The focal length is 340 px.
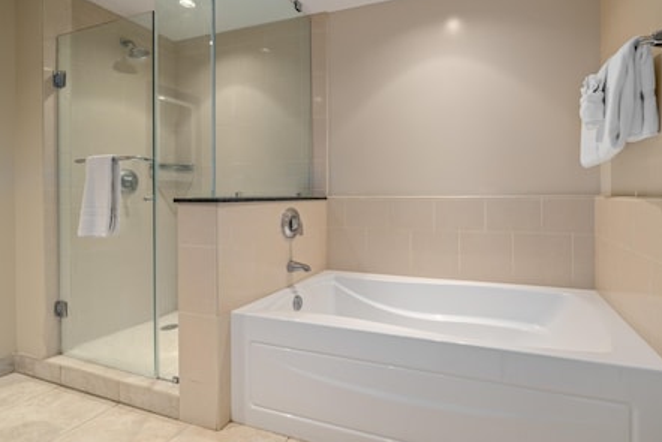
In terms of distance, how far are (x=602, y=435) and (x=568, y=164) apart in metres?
1.34

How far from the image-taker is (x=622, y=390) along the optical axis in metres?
0.93

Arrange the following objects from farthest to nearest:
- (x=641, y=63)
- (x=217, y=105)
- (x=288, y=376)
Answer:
(x=217, y=105)
(x=288, y=376)
(x=641, y=63)

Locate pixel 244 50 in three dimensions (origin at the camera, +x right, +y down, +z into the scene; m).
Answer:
(-0.46, -0.99, 2.05)

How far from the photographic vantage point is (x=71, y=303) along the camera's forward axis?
7.81 ft

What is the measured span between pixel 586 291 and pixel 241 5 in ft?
8.06

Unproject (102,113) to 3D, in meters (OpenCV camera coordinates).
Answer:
(-1.40, -0.69, 2.43)

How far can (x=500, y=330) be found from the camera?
1.78 meters

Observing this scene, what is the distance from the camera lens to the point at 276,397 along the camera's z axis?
60.7 inches

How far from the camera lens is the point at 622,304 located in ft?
4.33

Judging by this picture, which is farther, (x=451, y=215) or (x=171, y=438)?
(x=451, y=215)

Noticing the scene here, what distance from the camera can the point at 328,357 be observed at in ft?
4.64

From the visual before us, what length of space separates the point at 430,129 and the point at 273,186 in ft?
3.40

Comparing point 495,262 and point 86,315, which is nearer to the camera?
point 495,262

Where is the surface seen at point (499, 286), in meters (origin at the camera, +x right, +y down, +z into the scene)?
(0.96, 0.37, 1.82)

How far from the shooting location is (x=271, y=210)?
1.87 meters

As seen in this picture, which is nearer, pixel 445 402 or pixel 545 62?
pixel 445 402

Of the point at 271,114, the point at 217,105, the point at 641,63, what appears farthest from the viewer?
the point at 271,114

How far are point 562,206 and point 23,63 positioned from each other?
10.6 ft

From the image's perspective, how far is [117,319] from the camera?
2.42 m

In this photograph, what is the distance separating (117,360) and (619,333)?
245 centimetres

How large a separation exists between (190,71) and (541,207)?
2026 millimetres

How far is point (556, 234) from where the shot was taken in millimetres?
1754
